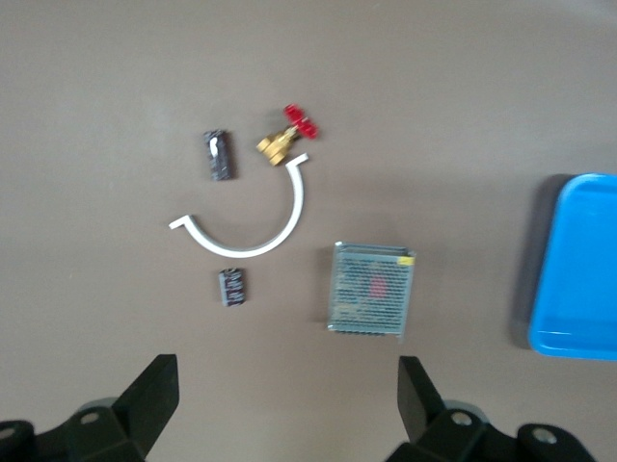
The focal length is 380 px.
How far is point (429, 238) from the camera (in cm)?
52.7
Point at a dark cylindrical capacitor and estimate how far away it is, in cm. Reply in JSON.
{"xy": [229, 278], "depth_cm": 50.2}
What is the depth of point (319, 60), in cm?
47.4
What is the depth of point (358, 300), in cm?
50.5
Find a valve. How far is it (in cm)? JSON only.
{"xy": [275, 146], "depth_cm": 47.1}
